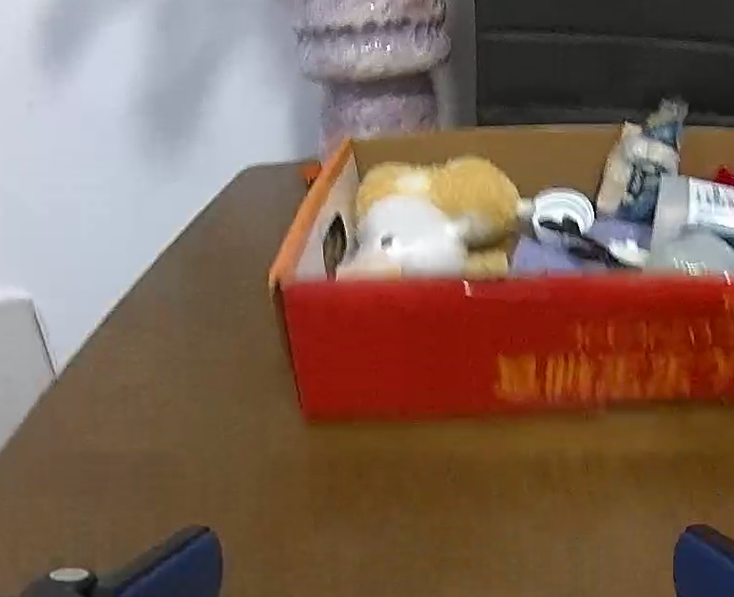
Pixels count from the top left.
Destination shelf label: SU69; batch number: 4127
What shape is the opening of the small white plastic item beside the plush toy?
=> Its opening is round.
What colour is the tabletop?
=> Brown
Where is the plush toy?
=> The plush toy is inside the cardboard box.
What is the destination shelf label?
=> SU69
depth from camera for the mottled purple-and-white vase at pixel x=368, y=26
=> 52.9 cm
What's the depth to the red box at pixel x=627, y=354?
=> 27.7 cm
